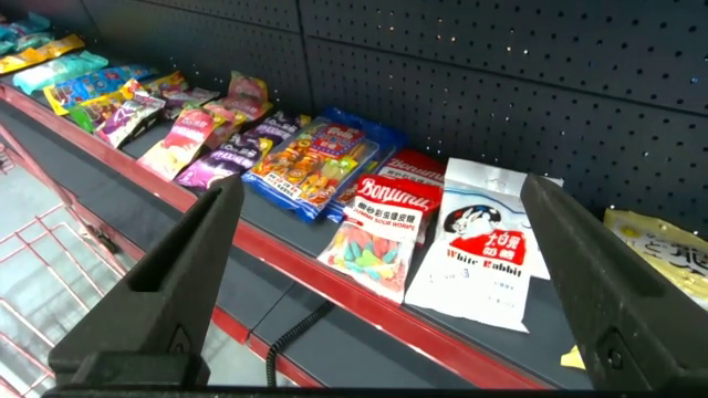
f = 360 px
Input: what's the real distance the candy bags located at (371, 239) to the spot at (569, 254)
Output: 376 mm
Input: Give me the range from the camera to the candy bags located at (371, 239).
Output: 475 mm
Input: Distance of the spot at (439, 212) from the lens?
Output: 481 mm
